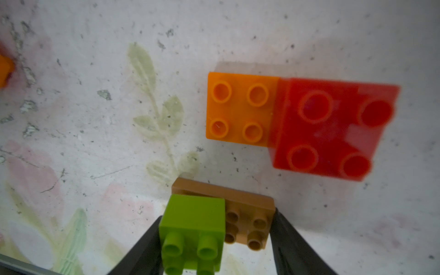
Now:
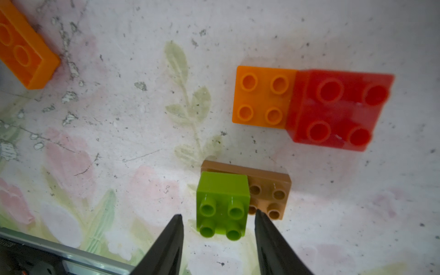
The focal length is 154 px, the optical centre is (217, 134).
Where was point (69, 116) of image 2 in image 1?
[29, 128]
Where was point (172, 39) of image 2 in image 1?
[136, 41]
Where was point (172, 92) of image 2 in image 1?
[140, 102]
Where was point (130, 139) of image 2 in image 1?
[97, 154]
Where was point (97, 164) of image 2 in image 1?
[63, 181]
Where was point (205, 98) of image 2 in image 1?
[177, 109]
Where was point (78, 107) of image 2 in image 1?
[38, 118]
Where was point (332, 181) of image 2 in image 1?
[326, 206]
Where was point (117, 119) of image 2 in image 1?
[82, 131]
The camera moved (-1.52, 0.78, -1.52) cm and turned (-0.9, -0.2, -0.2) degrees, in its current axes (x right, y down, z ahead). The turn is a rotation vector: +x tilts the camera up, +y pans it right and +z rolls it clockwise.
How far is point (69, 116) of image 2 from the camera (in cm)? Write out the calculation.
Match in image 1: (29, 128)
Lens distortion: small
With the camera's turn undone = (29, 128) rotated by (0.9, 0.2, 0.2) degrees = (30, 125)
Disparity in x = 30 − 69 = -39 px
Pixels from centre = 30 − 217 = -187 px
Depth = (focal length × move right − pixels from centre × move ahead) / disparity = (154 × (-1.52) − (-187) × (-1.52)) / (-39) = (-234.08 − 284.24) / (-39) = -518.32 / (-39) = 13.3 cm
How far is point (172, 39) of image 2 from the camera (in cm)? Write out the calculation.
Match in image 1: (136, 41)
Lens distortion: small, but non-square pixels can throw off triangulation
Depth ≈ 9.8 cm
